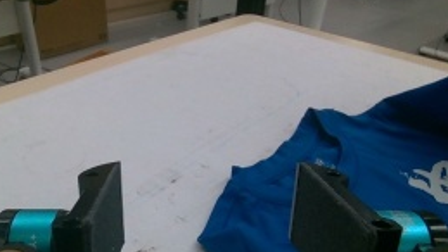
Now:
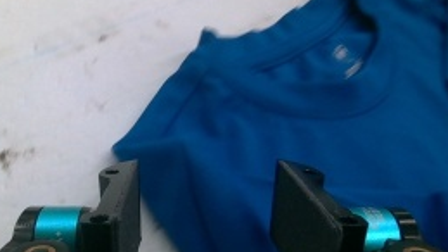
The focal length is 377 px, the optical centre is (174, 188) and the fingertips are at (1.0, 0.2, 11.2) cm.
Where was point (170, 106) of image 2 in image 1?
[223, 212]
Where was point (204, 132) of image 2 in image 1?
[246, 223]
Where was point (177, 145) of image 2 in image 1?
[234, 229]
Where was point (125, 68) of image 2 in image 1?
[191, 195]
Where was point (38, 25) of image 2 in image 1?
[136, 179]
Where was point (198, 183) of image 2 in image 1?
[250, 251]
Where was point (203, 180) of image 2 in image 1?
[252, 249]
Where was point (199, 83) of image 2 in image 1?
[237, 197]
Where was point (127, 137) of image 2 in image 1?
[203, 232]
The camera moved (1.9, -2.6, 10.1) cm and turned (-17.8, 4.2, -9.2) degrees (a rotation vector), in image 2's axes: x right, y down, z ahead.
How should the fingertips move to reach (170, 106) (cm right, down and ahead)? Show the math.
Match in image 1: (223, 212)
Lens distortion: small
Corrected for the turn = (223, 212) rotated by (17.8, -4.2, 9.2) degrees = (201, 99)
Parallax in x = 201 - 170 = 31 px
Pixels from centre = 201 - 174 = 27 px
Depth = (focal length * move right - pixels from centre * move ahead) / parallax = (377 * 1.9 - 27 * 10.1) / 31 = (716.3 - 272.7) / 31 = 443.6 / 31 = 14.3 cm
Right of the camera = (x - centre x) * depth / focal length = (170 - 174) * 14.3 / 377 = -0.2 cm
Down from the camera = (y - centre y) * depth / focal length = (106 - 188) * 14.3 / 377 = -3.1 cm
Offset = (right, down, depth) - fingertips = (-0.2, -3.1, 14.3) - (1.0, 0.2, 11.2) = (-1.2, -3.3, 3.1) cm
Would the fingertips close on that exact spot? no
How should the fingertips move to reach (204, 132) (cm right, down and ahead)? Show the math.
Match in image 1: (246, 223)
Lens distortion: small, but the parallax is too slight for a reliable depth
Depth ≈ 14.9 cm
Right of the camera = (x - centre x) * depth / focal length = (204 - 174) * 14.9 / 377 = 1.2 cm
Down from the camera = (y - centre y) * depth / focal length = (132 - 188) * 14.9 / 377 = -2.2 cm
Offset = (right, down, depth) - fingertips = (1.2, -2.2, 14.9) - (1.0, 0.2, 11.2) = (0.2, -2.4, 3.7) cm
Would the fingertips close on that exact spot? no
